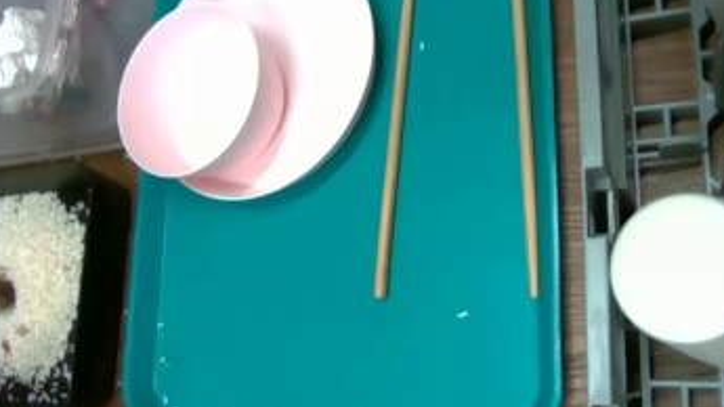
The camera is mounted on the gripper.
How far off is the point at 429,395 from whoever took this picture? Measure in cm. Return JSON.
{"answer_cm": 38.7}

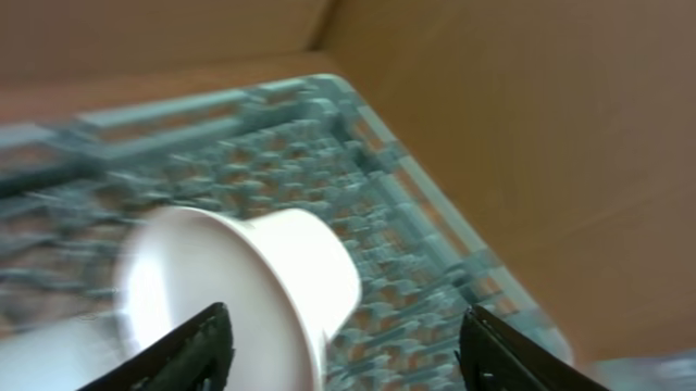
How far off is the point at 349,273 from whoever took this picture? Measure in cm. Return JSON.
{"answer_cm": 26.6}

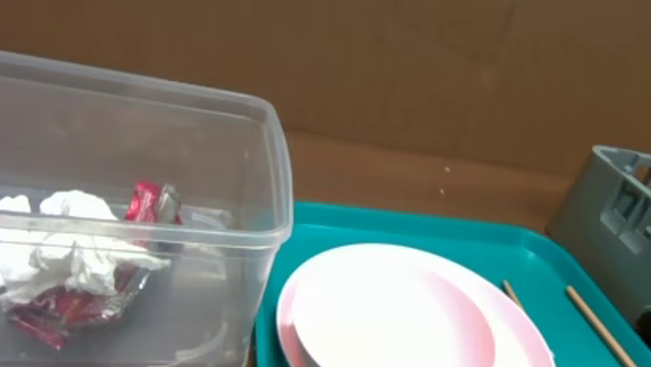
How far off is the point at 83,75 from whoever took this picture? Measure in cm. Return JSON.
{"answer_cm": 36.7}

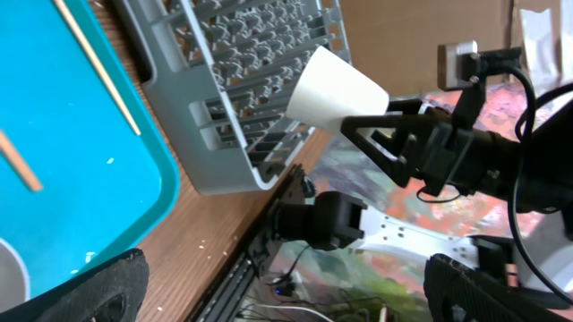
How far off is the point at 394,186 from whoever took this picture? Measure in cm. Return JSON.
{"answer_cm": 103.0}

